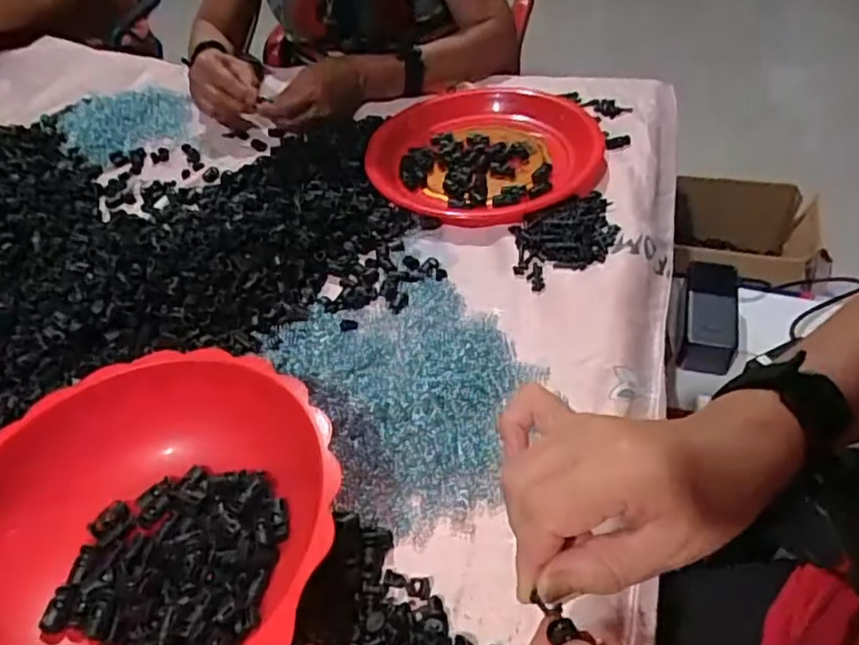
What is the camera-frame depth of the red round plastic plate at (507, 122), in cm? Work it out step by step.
Opposite edges: (363, 160), (605, 160)
Actual size across the view ≈ 28.0 cm
Size in pixels = 605 − 363 = 242 px
Focal length ≈ 630 px
Distance from the camera = focal length × actual size / size in pixels = 630 × 28.0 / 242 = 72.9 cm
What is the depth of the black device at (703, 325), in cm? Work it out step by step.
Opposite edges: (717, 263), (705, 373)
Actual size across the view ≈ 12.5 cm
Size in pixels = √((717 − 705)² + (373 − 263)²) = 111 px
Distance from the camera = focal length × actual size / size in pixels = 630 × 12.5 / 111 = 70.9 cm
